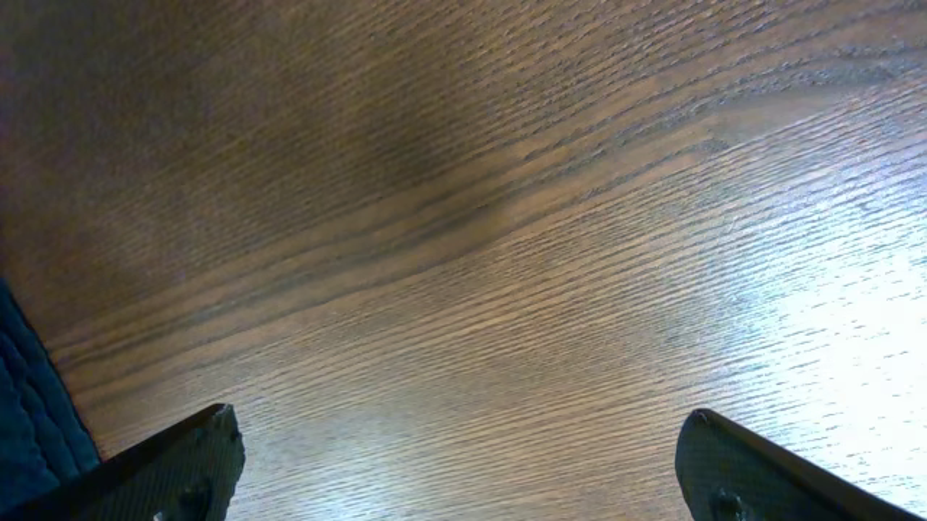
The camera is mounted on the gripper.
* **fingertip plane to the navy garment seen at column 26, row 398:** 106 millimetres
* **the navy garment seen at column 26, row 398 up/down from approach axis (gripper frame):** 87 millimetres down
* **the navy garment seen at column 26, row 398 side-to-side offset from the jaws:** 213 millimetres left
